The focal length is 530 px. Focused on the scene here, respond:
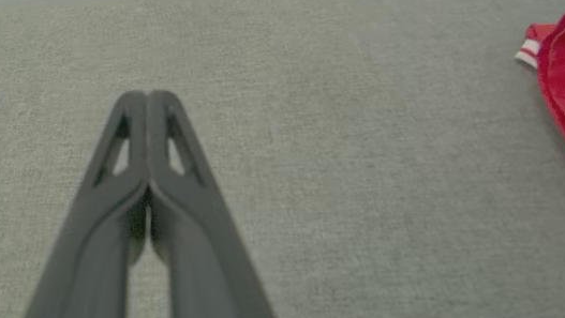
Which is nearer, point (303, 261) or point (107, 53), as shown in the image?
point (303, 261)

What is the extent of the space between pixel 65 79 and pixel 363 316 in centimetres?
23.3

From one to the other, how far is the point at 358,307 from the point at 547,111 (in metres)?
0.153

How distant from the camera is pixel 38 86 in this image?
0.333 metres

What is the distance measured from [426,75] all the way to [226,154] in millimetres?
128

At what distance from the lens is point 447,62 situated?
0.338 metres

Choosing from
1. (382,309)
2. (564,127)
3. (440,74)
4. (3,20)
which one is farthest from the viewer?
(3,20)

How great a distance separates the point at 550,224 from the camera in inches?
10.39

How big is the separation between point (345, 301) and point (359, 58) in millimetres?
161

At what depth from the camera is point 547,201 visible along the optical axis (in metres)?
0.272

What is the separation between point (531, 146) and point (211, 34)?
0.199m

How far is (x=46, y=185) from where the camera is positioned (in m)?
0.270

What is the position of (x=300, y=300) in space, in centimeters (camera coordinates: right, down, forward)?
(0.6, 5.8, 23.7)

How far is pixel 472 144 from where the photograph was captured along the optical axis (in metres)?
0.294

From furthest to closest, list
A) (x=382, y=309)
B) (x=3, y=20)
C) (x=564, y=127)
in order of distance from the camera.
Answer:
(x=3, y=20) > (x=564, y=127) > (x=382, y=309)

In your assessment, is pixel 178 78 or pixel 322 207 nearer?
pixel 322 207

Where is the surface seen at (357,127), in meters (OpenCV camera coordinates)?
(0.038, -0.017, 0.300)

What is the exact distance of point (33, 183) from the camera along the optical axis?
27.1 cm

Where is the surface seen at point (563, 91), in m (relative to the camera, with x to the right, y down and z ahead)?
(0.130, -0.034, 0.285)

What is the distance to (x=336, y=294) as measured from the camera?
0.240 meters

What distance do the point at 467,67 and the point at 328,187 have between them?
123 mm

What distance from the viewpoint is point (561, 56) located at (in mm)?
288
